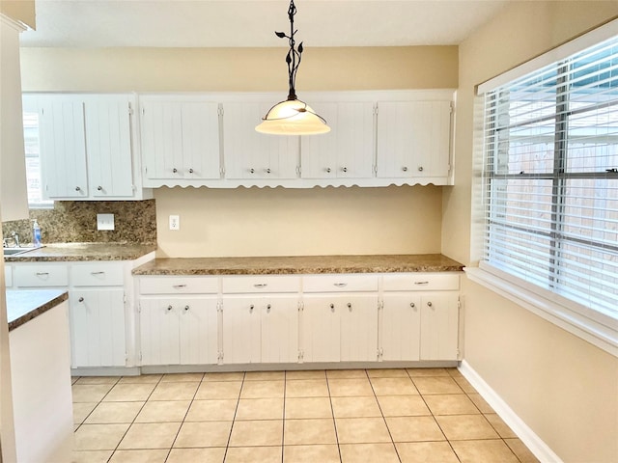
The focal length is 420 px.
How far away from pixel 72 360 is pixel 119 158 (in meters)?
1.54

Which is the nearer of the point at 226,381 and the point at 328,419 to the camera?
the point at 328,419

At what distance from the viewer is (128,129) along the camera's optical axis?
3.22 meters

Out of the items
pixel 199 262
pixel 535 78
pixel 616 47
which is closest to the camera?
pixel 616 47

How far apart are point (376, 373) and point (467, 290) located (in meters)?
0.93

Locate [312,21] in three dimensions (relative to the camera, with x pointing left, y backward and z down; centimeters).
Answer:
(-2, -280, -139)

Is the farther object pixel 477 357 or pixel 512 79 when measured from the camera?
pixel 477 357

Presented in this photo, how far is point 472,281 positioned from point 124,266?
99.6 inches

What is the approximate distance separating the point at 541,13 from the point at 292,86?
4.48ft

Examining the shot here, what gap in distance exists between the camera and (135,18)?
8.98ft

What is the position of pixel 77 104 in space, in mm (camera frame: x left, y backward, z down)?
(1753, -3195, -962)

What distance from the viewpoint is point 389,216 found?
3.63 metres

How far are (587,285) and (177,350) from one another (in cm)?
265

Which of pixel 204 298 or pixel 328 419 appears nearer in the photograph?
pixel 328 419

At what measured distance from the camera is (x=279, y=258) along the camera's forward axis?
11.5 ft

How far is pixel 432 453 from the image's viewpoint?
7.43 feet

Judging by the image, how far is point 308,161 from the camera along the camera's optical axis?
3277mm

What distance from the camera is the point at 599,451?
180 centimetres

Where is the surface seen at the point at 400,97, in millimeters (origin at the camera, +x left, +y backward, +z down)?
(-707, -3266, -1036)

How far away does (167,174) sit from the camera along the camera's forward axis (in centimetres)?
326

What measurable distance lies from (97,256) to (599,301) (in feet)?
10.1

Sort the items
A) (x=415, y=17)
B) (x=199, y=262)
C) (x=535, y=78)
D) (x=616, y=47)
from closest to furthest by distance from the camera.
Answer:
(x=616, y=47) → (x=535, y=78) → (x=415, y=17) → (x=199, y=262)

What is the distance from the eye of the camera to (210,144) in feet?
10.7
